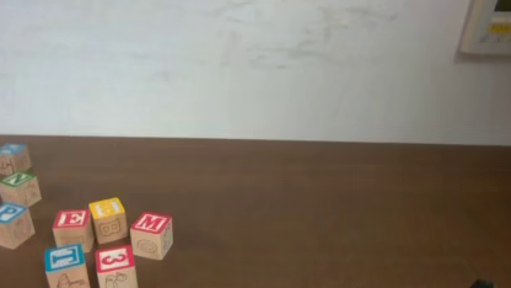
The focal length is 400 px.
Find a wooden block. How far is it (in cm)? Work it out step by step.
Location: (151, 228)
Edges: (148, 258), (154, 214)
Apparent size = sqrt((154 - 148)**2 + (258 - 214)**2) = 44 px
Physical size ~ 4.1 cm
Depth = focal length * physical size / apparent size = 400 * 4.1 / 44 = 37.3 cm
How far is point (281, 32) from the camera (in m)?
0.553
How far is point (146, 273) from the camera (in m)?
0.359
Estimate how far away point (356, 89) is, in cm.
59.1
